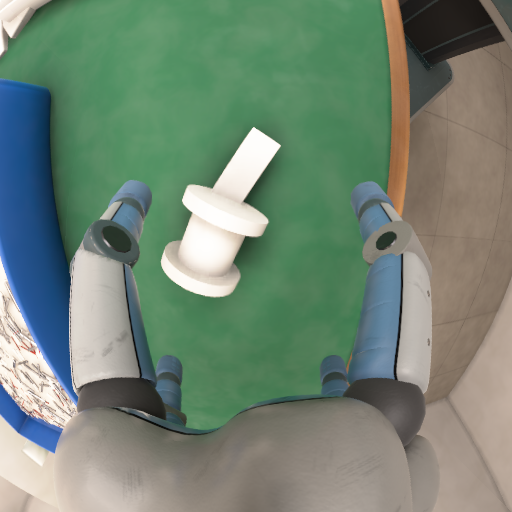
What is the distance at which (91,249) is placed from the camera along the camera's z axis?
0.064 meters

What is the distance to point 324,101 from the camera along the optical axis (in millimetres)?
176

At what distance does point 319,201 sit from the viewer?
0.690 feet

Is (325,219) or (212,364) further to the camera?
(212,364)

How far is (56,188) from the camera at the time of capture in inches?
7.64

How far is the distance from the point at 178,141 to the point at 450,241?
139.7 centimetres

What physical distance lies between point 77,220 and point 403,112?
0.381 metres

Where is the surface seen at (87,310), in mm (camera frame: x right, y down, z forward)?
(-43, 14, 51)

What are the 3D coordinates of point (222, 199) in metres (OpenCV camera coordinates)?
(-0.025, -0.042, 0.178)

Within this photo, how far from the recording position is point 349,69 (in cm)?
16.2

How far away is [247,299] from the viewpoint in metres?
0.247

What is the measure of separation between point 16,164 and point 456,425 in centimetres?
297.2

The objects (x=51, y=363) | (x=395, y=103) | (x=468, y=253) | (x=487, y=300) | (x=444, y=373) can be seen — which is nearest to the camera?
(x=51, y=363)

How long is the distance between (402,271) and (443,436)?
8.599 feet

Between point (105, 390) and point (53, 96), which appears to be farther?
point (53, 96)

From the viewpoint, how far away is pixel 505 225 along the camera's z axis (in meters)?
0.985

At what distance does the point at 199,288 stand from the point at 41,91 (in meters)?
0.261

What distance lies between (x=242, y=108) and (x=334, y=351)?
28.8 cm

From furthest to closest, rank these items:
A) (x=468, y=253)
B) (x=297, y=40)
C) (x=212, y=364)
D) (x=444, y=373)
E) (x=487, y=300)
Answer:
(x=444, y=373), (x=487, y=300), (x=468, y=253), (x=212, y=364), (x=297, y=40)

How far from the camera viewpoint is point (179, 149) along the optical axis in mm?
190

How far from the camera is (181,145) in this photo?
0.618ft

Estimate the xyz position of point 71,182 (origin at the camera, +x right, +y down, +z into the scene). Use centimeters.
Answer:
(-19.1, -7.6, 19.3)

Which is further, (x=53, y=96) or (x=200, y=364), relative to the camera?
(x=200, y=364)
